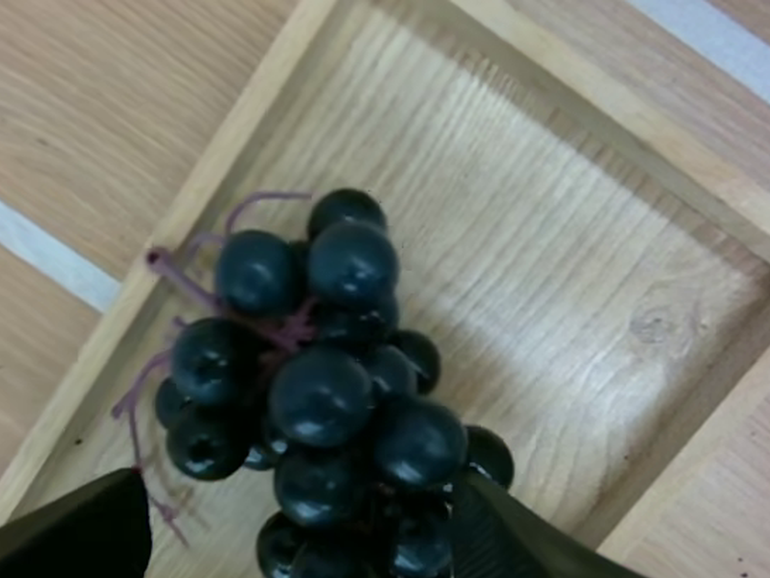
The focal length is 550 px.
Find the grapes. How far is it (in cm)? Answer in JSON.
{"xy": [330, 425], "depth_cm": 11.1}
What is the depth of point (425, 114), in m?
0.151
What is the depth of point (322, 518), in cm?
11.8
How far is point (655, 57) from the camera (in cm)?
15.2
